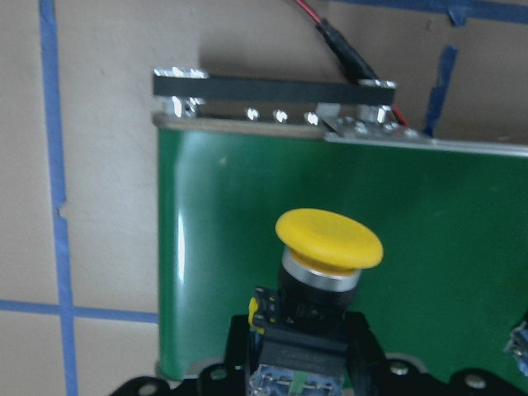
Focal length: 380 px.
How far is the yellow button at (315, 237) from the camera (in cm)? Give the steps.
Real size ≈ 4.2 cm
Edge pixels: (276, 225), (381, 259)
Apparent size = √((381 − 276)² + (259 − 225)²) = 110 px
Depth = focal length × real size ÷ apparent size = 380 × 4.2 ÷ 110 = 14.5 cm
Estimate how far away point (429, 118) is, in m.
0.249
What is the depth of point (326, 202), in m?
0.191
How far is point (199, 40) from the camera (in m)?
0.231
